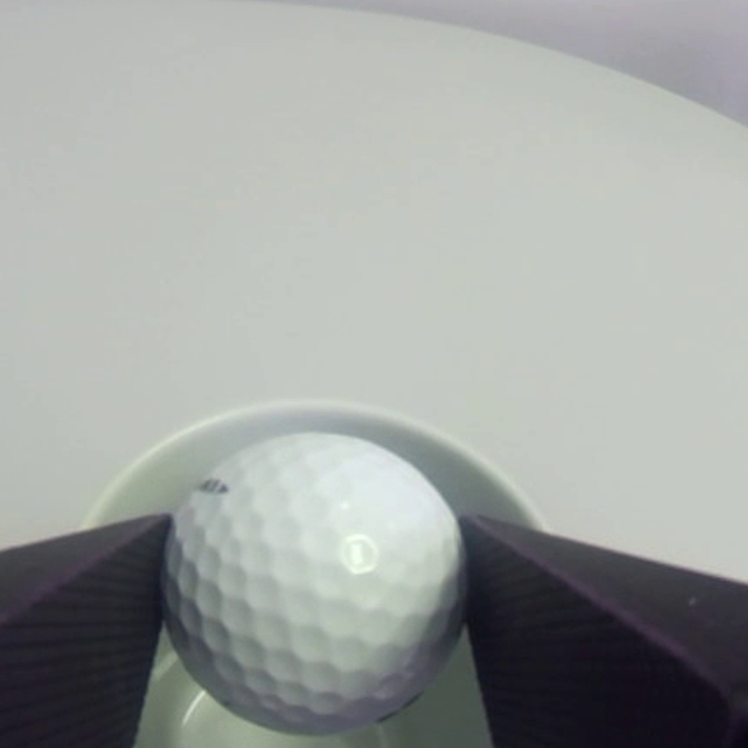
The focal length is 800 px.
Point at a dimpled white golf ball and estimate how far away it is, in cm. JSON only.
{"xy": [312, 564], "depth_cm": 11.6}
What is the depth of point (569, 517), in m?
0.25
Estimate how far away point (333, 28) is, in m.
0.49
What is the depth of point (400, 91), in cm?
43.7
